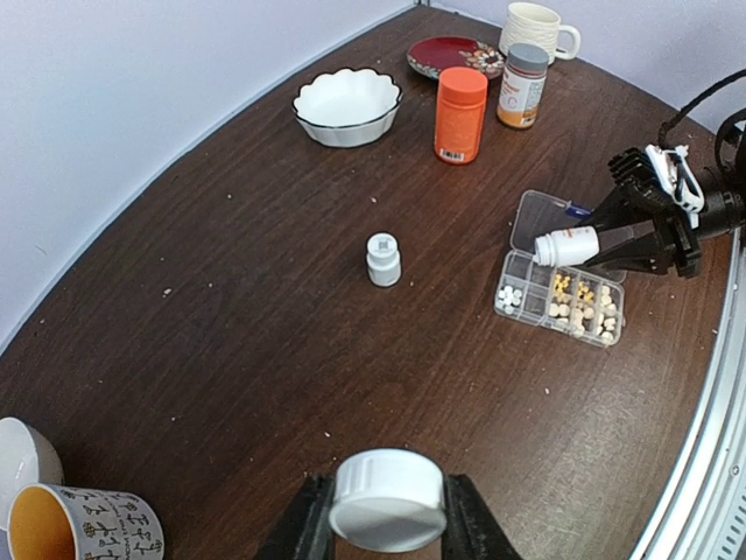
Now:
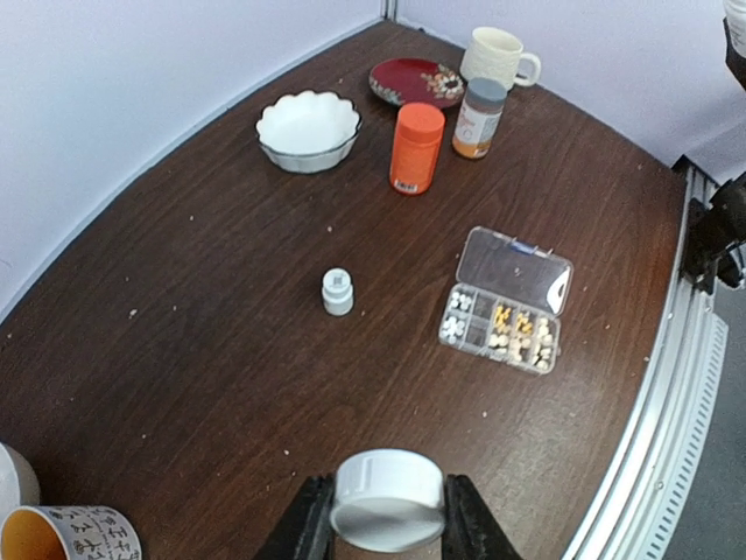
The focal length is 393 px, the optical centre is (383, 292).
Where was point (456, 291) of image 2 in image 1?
[511, 258]
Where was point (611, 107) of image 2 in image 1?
[655, 78]
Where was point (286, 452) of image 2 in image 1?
[326, 434]
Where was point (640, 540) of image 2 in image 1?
[715, 533]
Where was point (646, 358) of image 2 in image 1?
[714, 331]
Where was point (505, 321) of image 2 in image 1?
[565, 290]
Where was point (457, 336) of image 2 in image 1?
[514, 306]
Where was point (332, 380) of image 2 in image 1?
[379, 355]
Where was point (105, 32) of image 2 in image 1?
[136, 17]
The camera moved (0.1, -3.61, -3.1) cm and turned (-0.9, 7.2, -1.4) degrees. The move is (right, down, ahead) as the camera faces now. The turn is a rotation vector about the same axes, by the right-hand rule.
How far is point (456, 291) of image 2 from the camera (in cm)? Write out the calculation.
In image 1: (511, 258)
Lens distortion: small
Without the rotation = (511, 258) rotated by (0.9, -7.2, 1.4) degrees = (459, 255)
Parallax in y = 255 - 291 = -36 px
Pixels from centre = 255 - 292 = -37 px
Depth = (focal length × move down - pixels from centre × move ahead) / parallax = (393 × (-3.61) - (-37) × (-3.1)) / (-36) = (-1418.73 - 114.7) / (-36) = -1533.43 / (-36) = 42.6 cm
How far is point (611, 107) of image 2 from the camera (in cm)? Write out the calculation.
In image 1: (655, 78)
Lens distortion: too large to triangulate
Estimated depth ≈ 62.3 cm
